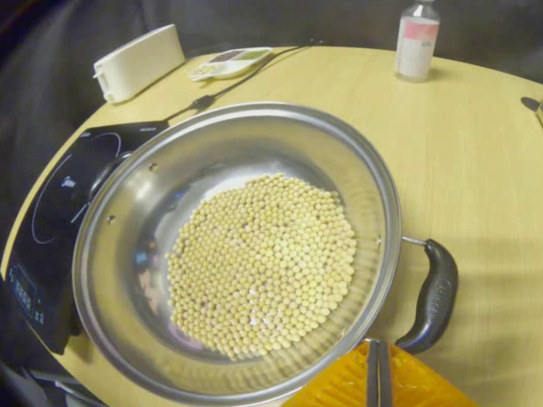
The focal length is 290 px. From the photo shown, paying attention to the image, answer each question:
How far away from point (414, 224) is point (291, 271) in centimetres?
12.2

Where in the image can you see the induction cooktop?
(62, 207)

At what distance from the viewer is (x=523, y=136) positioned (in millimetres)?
275

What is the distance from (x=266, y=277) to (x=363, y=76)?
0.415 metres

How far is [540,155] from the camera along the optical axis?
9.72 inches

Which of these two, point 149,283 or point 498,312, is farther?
point 149,283

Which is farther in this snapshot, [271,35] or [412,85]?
[271,35]

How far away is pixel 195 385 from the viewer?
0.153m

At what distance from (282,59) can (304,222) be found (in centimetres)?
48.9

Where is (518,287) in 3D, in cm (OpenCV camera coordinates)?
(20.6, 8.2, 16.3)

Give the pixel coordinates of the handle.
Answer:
(432, 295)

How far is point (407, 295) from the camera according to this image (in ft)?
0.639

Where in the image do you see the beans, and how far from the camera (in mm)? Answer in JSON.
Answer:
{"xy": [262, 264], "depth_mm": 246}

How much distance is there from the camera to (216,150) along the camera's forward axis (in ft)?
0.944

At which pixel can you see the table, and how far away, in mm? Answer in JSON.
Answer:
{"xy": [524, 198], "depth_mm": 215}

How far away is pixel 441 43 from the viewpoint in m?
0.448

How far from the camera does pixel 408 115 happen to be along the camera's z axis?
344mm

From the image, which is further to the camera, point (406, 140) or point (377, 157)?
point (406, 140)

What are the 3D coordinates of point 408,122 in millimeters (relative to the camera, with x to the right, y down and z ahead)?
(173, -128, 333)

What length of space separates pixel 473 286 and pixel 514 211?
0.374ft

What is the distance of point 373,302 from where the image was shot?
140 millimetres
